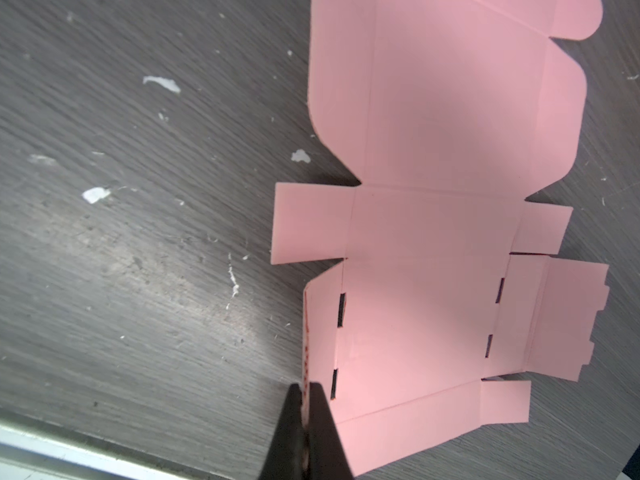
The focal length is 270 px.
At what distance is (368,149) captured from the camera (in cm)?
15.8

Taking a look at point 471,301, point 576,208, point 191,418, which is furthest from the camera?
point 576,208

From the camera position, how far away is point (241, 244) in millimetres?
153

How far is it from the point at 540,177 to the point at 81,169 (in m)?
0.287

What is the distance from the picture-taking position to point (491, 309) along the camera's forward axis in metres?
0.213

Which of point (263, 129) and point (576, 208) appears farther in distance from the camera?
point (576, 208)

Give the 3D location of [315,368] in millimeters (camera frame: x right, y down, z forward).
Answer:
(-4, 74, 164)

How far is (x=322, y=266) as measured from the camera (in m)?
0.170

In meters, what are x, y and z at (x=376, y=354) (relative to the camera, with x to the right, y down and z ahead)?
(0.037, 0.072, 0.182)

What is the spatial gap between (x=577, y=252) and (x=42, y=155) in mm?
369

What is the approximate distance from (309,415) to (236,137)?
0.411 feet

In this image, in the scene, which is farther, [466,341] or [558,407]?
[558,407]

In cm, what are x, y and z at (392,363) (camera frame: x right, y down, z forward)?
(4.9, 8.0, 18.7)

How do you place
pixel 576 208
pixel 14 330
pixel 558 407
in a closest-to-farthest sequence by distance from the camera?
pixel 14 330, pixel 576 208, pixel 558 407

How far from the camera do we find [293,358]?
0.581ft

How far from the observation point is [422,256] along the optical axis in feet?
0.593

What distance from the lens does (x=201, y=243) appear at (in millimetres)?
147

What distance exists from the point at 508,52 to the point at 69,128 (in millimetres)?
248

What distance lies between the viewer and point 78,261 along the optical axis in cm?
13.0

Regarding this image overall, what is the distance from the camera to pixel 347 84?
14.9cm

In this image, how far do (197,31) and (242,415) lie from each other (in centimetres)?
20.7

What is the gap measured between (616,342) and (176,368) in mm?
400

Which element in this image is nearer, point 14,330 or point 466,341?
point 14,330
